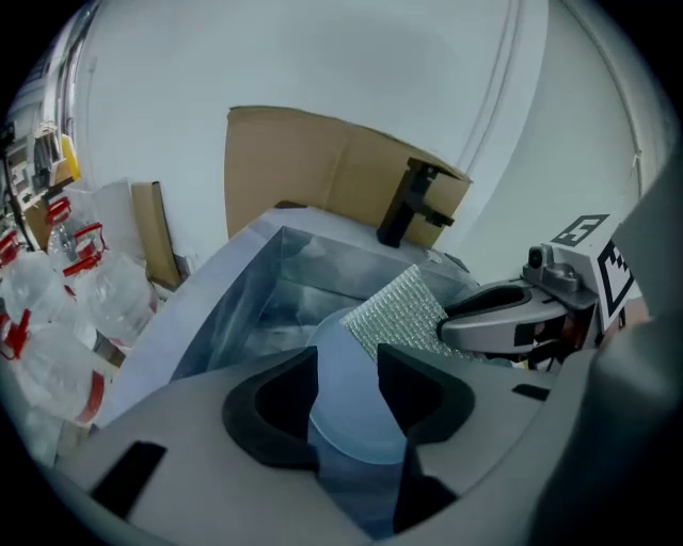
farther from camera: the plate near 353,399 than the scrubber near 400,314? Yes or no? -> Yes.
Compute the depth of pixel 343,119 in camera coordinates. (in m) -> Roughly 0.262 m.
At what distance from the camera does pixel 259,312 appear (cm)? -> Roughly 25.1 cm.
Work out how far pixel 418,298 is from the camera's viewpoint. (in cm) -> Roughly 12.8 cm.
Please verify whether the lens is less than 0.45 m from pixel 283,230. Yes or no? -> Yes.
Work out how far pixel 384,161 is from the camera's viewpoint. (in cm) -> Roughly 30.6 cm.
